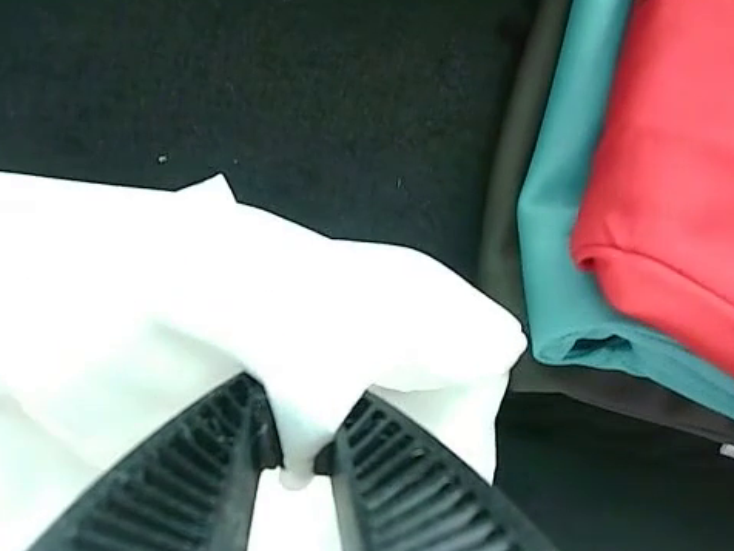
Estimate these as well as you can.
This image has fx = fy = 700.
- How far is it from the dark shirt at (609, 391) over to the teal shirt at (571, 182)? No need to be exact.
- Approx. 61 mm
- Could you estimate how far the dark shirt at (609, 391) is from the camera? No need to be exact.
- Approx. 204 mm
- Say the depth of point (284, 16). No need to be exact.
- Approx. 233 mm
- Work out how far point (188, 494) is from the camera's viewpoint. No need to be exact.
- Approx. 95 mm
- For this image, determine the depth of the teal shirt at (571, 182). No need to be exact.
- Approx. 210 mm
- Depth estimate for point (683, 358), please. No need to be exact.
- Approx. 180 mm
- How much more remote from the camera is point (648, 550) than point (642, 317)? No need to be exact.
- Approx. 65 mm
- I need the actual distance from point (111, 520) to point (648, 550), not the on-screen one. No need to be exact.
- Approx. 195 mm
